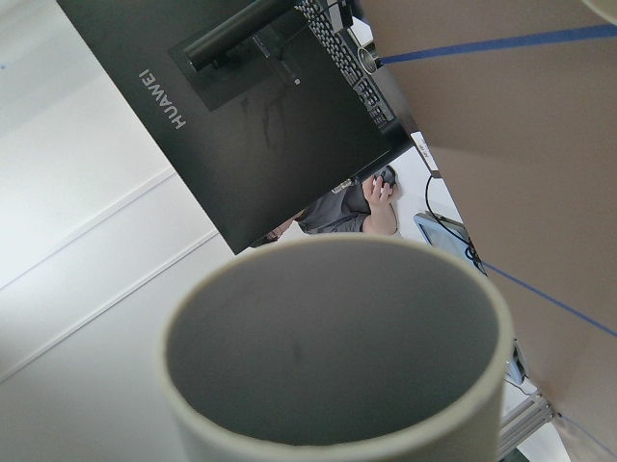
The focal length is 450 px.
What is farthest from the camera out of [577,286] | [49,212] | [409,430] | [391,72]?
[49,212]

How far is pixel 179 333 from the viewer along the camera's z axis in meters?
0.116

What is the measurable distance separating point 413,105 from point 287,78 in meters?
0.210

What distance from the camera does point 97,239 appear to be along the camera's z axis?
2.321m

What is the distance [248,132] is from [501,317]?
2.129 feet

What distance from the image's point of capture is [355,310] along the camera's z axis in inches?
5.73

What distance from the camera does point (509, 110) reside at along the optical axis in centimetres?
47.9

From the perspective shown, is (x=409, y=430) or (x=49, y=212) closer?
(x=409, y=430)

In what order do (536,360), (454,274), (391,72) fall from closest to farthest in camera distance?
(454,274)
(391,72)
(536,360)

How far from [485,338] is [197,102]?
67.1cm

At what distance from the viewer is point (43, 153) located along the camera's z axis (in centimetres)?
216.6

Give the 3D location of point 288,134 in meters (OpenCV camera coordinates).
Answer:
(-0.034, -0.155, 0.722)

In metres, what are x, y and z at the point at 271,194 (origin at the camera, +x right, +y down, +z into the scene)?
(-0.061, -0.056, 0.714)

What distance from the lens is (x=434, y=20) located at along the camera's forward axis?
494mm

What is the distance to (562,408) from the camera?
2.974 feet

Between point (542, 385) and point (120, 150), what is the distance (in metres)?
2.081

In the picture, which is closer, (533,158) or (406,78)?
(533,158)

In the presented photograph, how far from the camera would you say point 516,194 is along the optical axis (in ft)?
1.871

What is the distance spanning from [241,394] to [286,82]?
2.154ft

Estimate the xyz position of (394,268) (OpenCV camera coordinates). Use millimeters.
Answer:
(26, 12, 137)

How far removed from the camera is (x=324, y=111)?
2.408 ft

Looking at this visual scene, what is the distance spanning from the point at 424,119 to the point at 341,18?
0.257m
